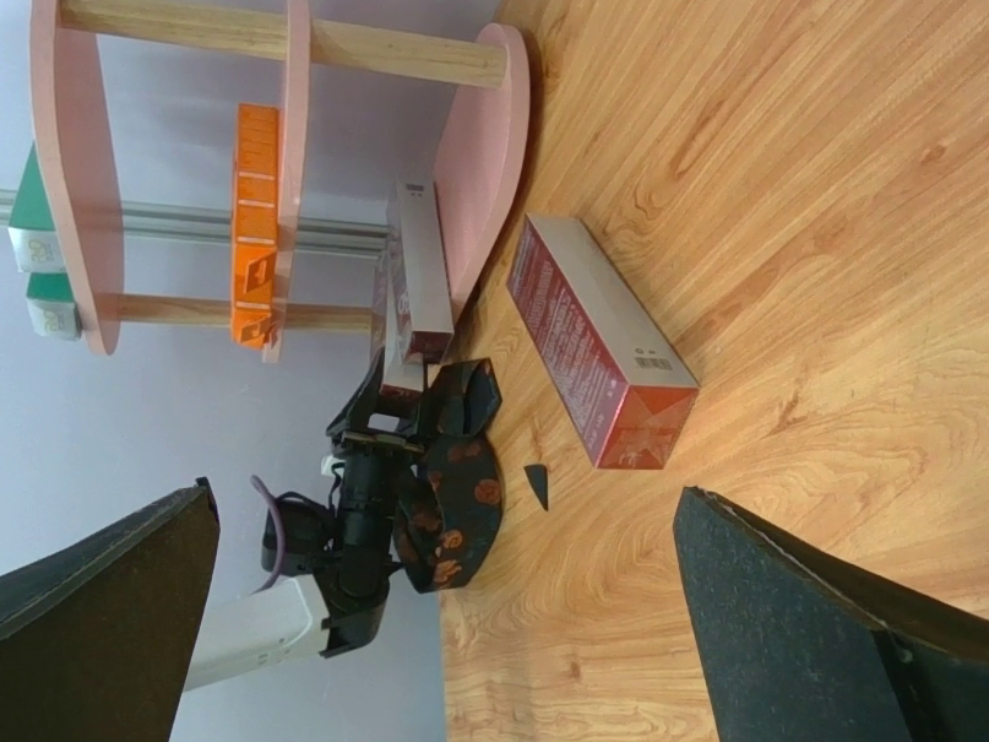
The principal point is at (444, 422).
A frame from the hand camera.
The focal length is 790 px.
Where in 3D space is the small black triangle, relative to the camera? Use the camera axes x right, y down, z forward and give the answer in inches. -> (2.7, 1.4, 23.7)
